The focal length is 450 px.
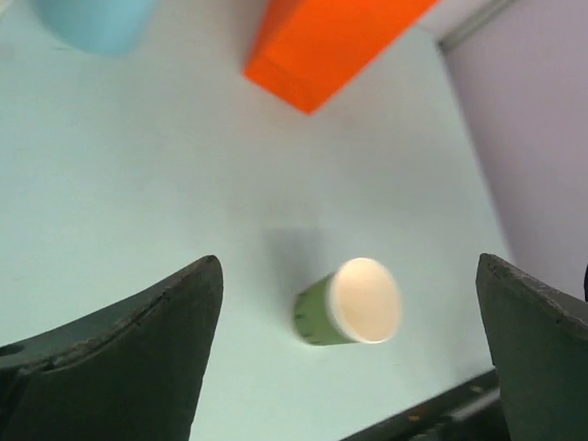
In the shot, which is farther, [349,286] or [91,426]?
[349,286]

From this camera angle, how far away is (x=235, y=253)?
19.96 inches

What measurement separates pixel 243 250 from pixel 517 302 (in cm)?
42.3

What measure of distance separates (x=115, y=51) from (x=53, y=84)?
7.7cm

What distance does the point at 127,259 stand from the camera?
0.444 meters

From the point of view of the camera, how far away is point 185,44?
1.868 ft

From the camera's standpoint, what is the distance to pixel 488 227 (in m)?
0.817

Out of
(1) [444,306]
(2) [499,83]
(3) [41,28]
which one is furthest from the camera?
(2) [499,83]

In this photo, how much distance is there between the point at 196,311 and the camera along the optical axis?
12.8 centimetres

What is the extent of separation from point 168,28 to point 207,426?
1.491 feet

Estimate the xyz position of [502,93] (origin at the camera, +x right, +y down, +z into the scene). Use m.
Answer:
(0.456, -0.278, 0.910)

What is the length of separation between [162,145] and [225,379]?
0.257 meters

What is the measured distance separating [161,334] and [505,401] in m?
0.092

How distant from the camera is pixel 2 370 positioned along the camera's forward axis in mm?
62

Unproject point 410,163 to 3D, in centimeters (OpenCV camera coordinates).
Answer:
(20.3, -9.8, 74.8)

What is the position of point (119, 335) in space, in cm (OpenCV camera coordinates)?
(-3.3, 2.2, 8.9)

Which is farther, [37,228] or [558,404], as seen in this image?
[37,228]

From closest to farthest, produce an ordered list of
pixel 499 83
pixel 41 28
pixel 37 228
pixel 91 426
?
1. pixel 91 426
2. pixel 37 228
3. pixel 41 28
4. pixel 499 83

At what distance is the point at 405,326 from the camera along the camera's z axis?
1.997 feet

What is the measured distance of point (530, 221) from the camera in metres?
0.867

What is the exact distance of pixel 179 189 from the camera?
0.497 metres

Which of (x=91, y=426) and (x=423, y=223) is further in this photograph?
(x=423, y=223)

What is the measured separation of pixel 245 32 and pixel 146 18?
0.182 metres
